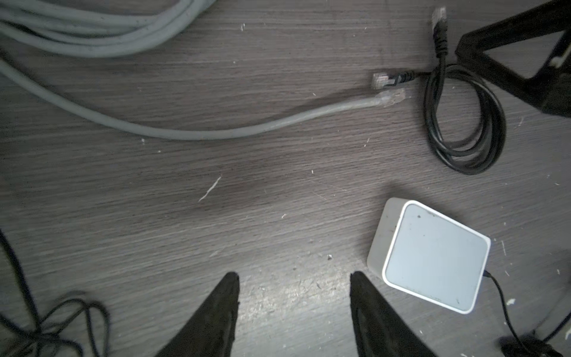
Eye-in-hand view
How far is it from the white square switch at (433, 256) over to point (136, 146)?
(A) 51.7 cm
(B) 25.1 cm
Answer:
(B)
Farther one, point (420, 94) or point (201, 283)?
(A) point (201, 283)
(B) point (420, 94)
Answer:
(B)
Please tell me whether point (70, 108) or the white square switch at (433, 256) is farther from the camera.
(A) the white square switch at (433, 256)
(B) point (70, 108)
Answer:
(A)
